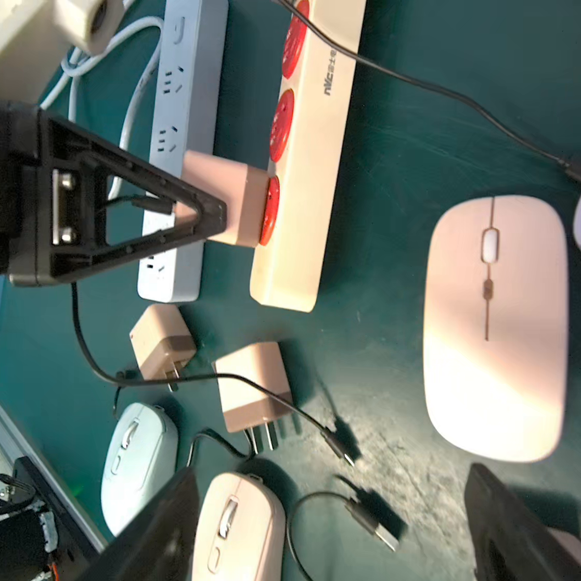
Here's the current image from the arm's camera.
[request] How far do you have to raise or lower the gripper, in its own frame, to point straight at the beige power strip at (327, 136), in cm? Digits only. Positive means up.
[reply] 7.6
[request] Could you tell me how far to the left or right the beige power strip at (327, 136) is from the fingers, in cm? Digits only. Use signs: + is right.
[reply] 0.1
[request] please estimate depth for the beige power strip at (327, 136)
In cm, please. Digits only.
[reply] 18.6
